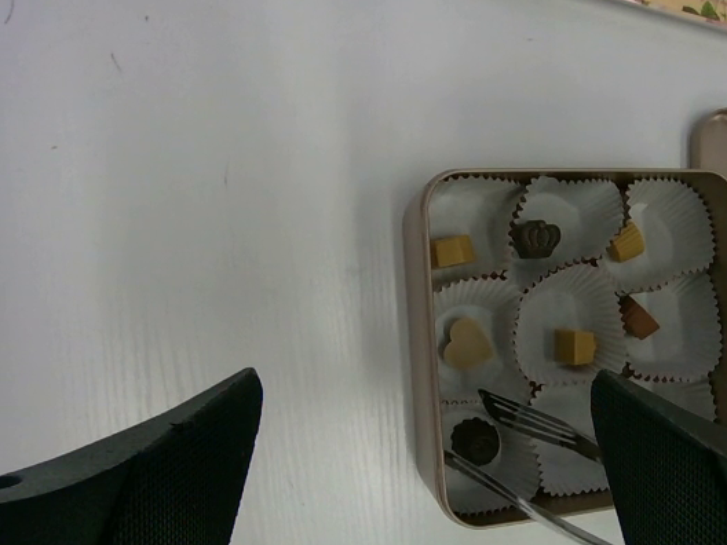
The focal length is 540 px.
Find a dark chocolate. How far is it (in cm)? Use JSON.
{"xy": [474, 435], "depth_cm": 32.0}
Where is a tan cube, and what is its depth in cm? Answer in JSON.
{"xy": [576, 346], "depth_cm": 31.7}
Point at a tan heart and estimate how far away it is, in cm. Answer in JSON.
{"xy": [468, 348], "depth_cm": 31.3}
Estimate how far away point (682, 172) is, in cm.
30.3
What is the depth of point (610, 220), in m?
0.321
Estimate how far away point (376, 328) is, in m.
0.315
